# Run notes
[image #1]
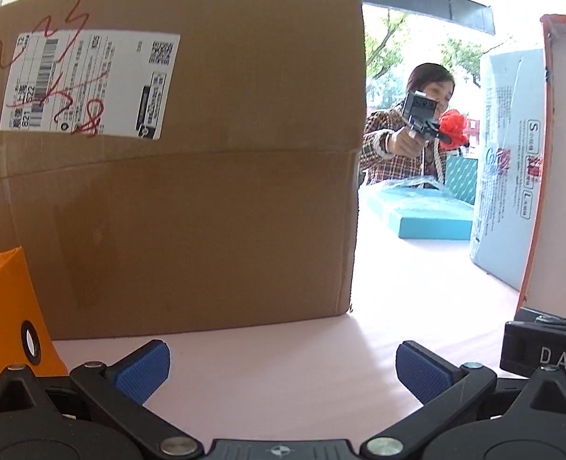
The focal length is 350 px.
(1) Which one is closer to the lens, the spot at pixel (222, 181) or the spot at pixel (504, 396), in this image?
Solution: the spot at pixel (504, 396)
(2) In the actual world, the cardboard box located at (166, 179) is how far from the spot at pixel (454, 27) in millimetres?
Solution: 4520 mm
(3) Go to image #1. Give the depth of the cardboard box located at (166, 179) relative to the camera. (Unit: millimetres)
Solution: 221 mm
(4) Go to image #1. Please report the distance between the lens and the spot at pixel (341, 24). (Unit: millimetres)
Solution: 222 mm
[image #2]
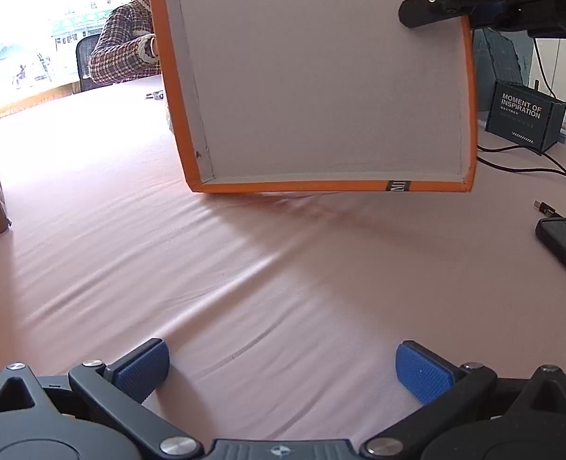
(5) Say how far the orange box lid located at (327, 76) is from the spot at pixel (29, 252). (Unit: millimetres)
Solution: 248 mm
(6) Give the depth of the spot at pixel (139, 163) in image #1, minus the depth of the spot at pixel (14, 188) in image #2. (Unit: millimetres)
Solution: -91 mm
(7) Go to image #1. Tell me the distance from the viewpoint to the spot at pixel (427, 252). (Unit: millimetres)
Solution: 468 mm
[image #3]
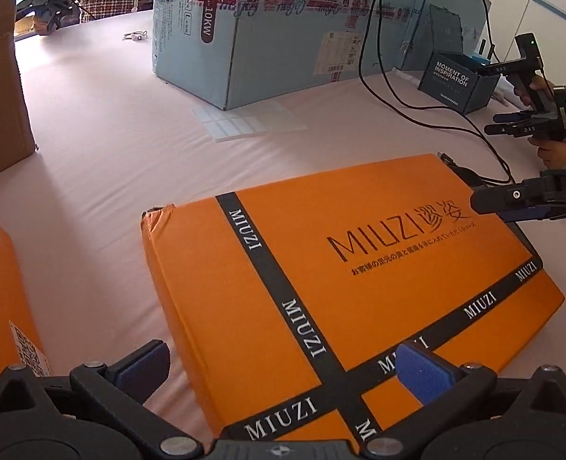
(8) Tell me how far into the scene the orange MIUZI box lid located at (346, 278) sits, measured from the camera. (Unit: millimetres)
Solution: 216 mm
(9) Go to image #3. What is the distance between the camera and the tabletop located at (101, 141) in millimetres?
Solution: 337 mm
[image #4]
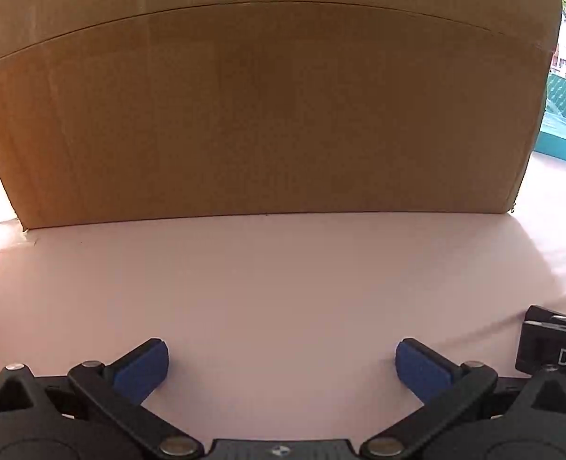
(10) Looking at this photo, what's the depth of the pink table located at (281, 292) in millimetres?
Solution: 190 mm
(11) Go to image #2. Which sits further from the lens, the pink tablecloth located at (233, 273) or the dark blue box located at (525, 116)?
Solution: the dark blue box
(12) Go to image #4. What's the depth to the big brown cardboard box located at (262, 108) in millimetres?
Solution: 205 mm
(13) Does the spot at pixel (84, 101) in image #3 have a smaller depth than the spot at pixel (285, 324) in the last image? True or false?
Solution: false
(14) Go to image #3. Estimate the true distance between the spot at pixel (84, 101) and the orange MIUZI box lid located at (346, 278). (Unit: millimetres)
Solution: 410 mm
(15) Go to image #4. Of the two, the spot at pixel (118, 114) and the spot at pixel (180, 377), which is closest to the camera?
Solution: the spot at pixel (180, 377)
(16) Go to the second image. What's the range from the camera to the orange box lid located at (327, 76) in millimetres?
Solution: 225 mm
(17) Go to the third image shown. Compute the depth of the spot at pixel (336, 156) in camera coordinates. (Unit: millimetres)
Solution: 386 mm
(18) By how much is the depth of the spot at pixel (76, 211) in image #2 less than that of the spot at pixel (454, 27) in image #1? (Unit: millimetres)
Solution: 3106 mm
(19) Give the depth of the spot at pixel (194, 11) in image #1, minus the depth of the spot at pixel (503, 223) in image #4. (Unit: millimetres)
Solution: -51 mm
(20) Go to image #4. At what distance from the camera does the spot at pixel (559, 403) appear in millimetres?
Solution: 63 mm
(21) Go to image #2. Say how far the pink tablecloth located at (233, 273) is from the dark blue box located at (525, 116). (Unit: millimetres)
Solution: 552 mm
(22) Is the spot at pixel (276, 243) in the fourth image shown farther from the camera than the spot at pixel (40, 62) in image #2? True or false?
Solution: false
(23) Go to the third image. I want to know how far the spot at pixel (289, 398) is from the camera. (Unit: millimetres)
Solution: 158 mm
